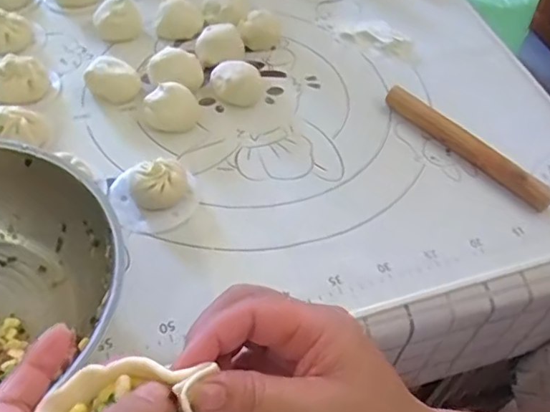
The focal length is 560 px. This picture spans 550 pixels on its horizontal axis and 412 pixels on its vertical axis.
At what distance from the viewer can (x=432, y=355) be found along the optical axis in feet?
1.845

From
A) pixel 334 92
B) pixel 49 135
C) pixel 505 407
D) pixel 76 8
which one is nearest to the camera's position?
pixel 49 135

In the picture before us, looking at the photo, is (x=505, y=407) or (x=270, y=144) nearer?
(x=270, y=144)

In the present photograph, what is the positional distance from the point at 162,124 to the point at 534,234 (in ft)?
1.296

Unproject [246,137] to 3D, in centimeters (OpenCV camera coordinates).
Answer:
(-3.0, -7.4, 60.5)

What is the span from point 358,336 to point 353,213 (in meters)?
0.296

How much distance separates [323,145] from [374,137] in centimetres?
6.0

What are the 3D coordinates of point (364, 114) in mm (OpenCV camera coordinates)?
(104, -106, 643)

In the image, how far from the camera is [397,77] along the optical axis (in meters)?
0.700

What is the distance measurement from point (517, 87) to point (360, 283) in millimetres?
393

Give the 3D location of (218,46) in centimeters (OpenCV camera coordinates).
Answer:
(-6.6, -18.7, 65.8)

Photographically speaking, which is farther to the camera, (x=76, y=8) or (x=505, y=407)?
(x=505, y=407)

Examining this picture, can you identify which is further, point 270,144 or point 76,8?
point 76,8

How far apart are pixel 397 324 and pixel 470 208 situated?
159mm

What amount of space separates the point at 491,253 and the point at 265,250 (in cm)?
21.6

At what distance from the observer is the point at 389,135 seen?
2.038ft

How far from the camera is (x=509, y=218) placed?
55.4cm

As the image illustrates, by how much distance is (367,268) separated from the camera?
1.664 feet

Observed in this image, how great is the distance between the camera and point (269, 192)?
0.557 metres

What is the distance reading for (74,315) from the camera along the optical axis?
454 mm

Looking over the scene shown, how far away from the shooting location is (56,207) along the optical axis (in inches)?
18.78

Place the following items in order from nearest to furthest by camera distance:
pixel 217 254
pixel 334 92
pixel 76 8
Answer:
1. pixel 217 254
2. pixel 334 92
3. pixel 76 8

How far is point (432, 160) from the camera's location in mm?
606
